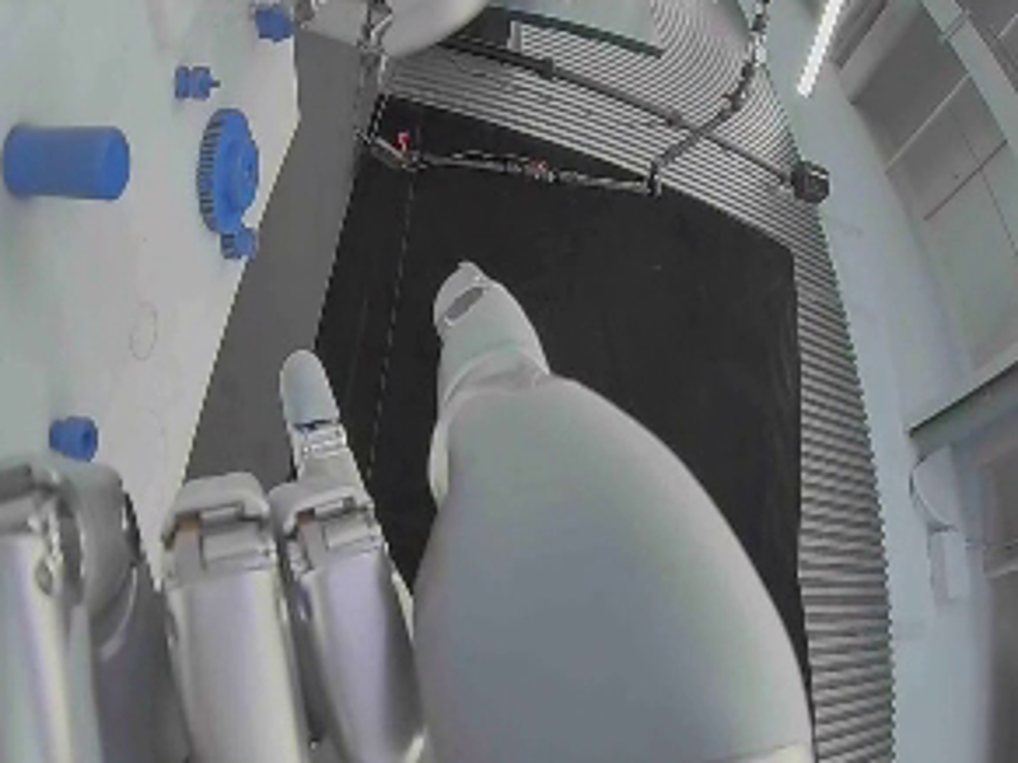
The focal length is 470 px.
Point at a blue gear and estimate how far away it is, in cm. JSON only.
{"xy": [225, 176], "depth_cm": 23.7}
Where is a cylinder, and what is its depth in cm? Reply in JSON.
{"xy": [78, 162], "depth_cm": 8.9}
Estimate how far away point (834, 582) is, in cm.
110.4
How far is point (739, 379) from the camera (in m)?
1.123
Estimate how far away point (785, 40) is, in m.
2.321
